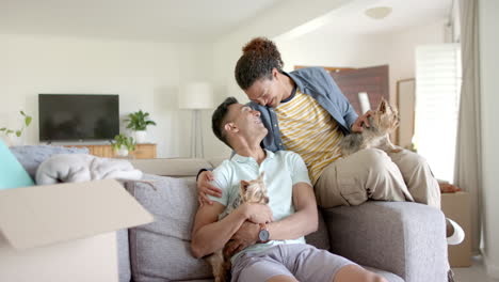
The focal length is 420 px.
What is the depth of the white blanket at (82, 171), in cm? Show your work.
Opposite edges: (34, 177), (142, 172)
True span ≈ 31.7 cm
Span in the image = √((142 - 34)² + (177 - 172)²) = 108 px
Distance = focal length · true span / span in the image = 420 · 31.7 / 108 = 123.3 cm
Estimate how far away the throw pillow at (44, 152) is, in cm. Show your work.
Opposite edges: (14, 155), (88, 151)
True span ≈ 26.9 cm
Span in the image = √((88 - 14)² + (155 - 151)²) = 74 px
Distance = focal length · true span / span in the image = 420 · 26.9 / 74 = 152.7 cm
